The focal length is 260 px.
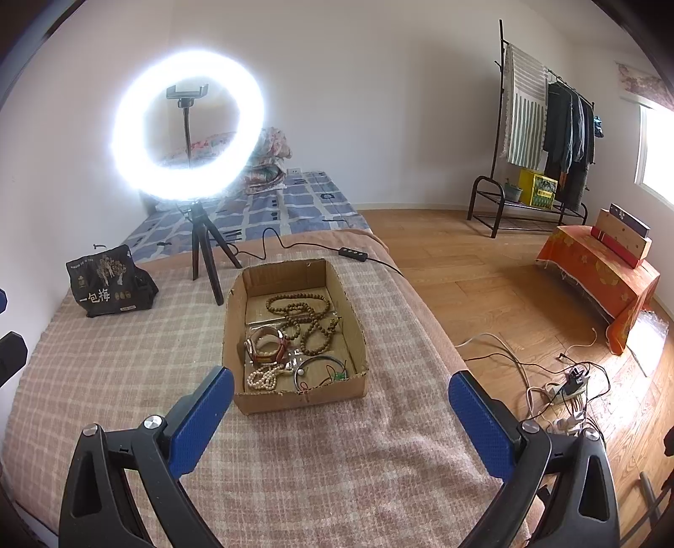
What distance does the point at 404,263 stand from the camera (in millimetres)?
1243

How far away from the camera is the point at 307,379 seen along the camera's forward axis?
0.331 meters

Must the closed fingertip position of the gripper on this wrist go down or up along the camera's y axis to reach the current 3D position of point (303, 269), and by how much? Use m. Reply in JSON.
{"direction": "up", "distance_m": 0.080}

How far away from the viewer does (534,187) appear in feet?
4.721

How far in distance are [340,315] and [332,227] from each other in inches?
17.36

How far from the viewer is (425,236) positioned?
1506 millimetres

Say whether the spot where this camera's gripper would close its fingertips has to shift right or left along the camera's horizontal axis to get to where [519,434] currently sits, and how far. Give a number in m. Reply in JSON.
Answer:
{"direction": "right", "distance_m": 0.056}

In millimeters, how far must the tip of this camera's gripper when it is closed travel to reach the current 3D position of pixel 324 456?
192

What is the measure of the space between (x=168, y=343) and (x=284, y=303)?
8.96 inches

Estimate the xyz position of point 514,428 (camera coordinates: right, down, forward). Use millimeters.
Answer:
(56, 44, 61)

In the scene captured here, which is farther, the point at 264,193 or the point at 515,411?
the point at 264,193

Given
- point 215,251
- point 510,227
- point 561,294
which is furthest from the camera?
point 510,227

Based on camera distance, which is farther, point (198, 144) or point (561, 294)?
point (561, 294)

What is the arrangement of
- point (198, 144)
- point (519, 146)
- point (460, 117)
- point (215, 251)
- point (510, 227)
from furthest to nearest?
point (510, 227) > point (460, 117) > point (519, 146) > point (198, 144) > point (215, 251)

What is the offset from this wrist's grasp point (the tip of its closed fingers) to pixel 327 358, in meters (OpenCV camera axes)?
(-0.017, 0.056, 0.228)

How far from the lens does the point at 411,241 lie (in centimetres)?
144.0

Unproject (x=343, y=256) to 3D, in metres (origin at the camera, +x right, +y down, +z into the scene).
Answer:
(0.012, -0.087, 0.610)

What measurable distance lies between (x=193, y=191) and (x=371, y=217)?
1.468 metres

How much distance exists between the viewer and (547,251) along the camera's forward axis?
3.742 feet

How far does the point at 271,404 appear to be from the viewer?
0.269 meters

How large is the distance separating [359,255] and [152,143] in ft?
4.553

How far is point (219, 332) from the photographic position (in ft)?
1.335

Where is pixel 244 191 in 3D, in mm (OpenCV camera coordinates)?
(-464, -499, 1144)

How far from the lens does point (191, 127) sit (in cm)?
119.3

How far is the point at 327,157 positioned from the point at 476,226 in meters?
1.165

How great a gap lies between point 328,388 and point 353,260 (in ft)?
1.226

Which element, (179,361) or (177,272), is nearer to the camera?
(179,361)
